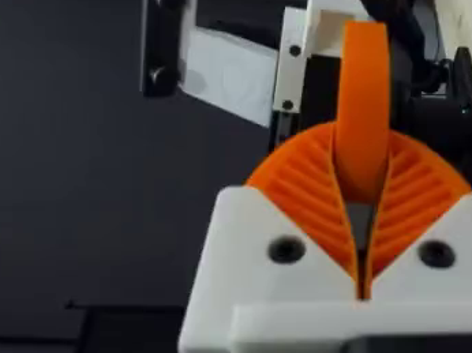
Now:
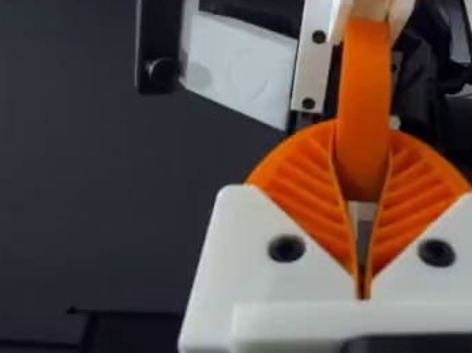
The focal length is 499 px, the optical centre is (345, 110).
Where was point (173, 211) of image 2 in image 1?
[169, 209]
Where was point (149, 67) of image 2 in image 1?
[153, 75]
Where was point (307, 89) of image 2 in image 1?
[286, 92]
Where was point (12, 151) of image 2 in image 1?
[9, 152]
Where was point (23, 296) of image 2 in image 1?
[23, 293]
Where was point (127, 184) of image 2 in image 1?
[123, 183]
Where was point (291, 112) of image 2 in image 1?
[273, 112]
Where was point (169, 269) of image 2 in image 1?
[166, 265]
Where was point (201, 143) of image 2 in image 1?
[195, 142]
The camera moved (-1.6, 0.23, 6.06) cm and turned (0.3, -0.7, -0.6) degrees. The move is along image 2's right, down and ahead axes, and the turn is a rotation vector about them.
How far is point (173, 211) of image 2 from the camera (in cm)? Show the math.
In image 1: (169, 209)
Lens distortion: small
Without the rotation = (169, 209) rotated by (-0.3, 0.7, 0.6) degrees = (175, 209)
Shift in x = 175 - 173 = 2 px, too small to triangulate
Depth ≈ 234.9 cm
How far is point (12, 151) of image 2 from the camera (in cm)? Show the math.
In image 1: (9, 152)
Lens distortion: small
Without the rotation = (9, 152) rotated by (-0.3, 0.7, 0.6) degrees = (17, 151)
Shift in x = 17 - 12 = 5 px, too small to triangulate
Depth ≈ 253.7 cm
